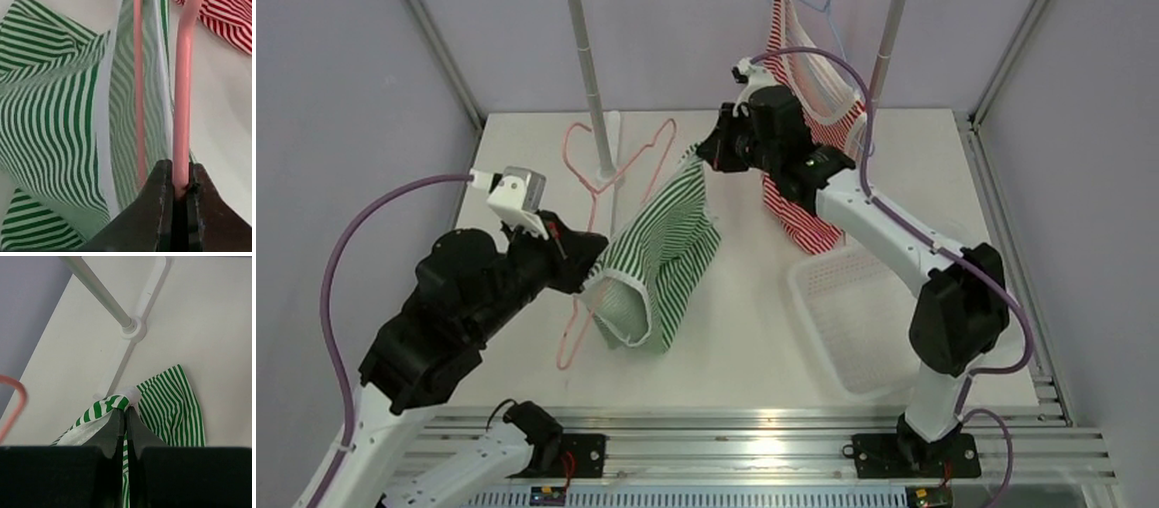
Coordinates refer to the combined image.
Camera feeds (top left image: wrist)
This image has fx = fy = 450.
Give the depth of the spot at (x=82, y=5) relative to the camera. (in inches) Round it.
23 inches

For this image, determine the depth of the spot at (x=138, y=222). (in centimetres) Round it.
9 centimetres

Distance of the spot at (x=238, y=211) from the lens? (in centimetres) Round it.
10 centimetres

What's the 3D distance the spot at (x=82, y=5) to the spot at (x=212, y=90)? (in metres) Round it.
0.20 metres

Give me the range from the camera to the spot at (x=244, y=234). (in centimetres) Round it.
8 centimetres

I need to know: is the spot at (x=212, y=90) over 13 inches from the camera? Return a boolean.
true

